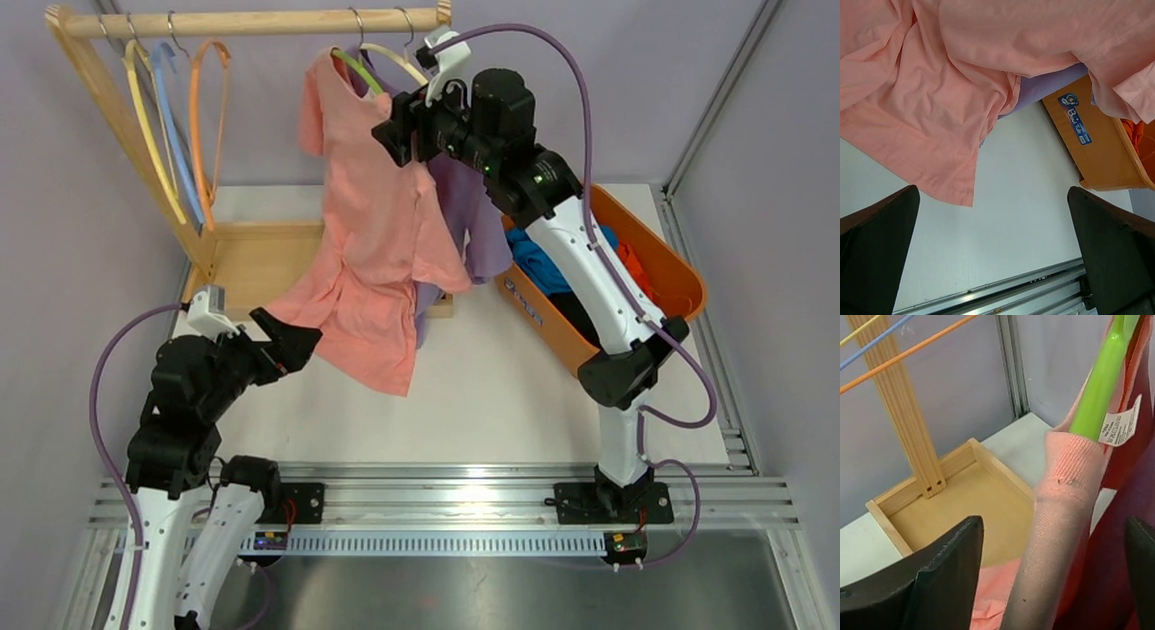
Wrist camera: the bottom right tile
* **the spot at pixel (875, 612)-the spot at pixel (935, 436) closer to camera:** spot at pixel (875, 612)
* **Distance (the spot at pixel (1046, 604), the spot at pixel (875, 612)) (cm):** 6.0
* **the spot at pixel (1046, 604) observed depth (cm):** 11.2
* **distance the spot at pixel (958, 596) to the spot at pixel (1020, 318) (cm):** 69.4
